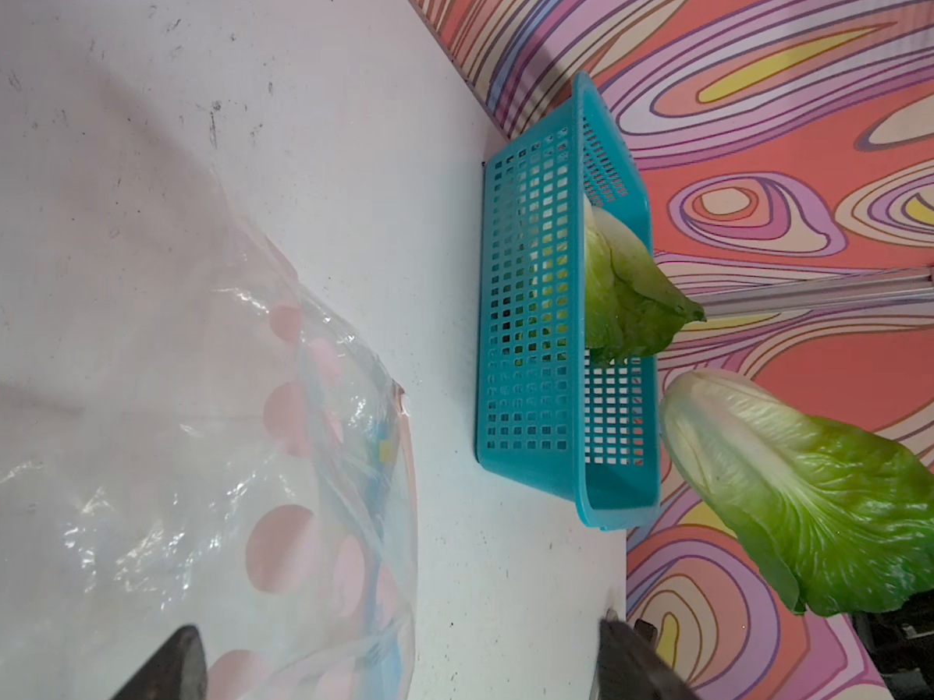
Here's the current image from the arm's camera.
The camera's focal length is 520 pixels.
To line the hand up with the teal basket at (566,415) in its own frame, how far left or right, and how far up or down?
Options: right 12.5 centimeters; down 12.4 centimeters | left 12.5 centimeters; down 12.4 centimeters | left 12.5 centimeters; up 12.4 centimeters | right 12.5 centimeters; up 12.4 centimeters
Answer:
right 12.5 centimeters; down 12.4 centimeters
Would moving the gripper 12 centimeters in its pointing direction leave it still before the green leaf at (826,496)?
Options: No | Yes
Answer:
Yes
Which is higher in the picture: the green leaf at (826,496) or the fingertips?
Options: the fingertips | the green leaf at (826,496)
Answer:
the green leaf at (826,496)
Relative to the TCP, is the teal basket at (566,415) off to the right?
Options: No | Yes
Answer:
Yes
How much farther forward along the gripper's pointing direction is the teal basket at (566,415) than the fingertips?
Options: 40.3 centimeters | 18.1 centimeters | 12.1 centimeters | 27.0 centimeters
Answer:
27.0 centimeters
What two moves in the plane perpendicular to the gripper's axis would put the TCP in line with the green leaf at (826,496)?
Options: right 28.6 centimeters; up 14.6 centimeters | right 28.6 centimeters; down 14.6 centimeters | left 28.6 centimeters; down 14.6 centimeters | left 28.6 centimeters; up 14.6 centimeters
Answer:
right 28.6 centimeters; down 14.6 centimeters
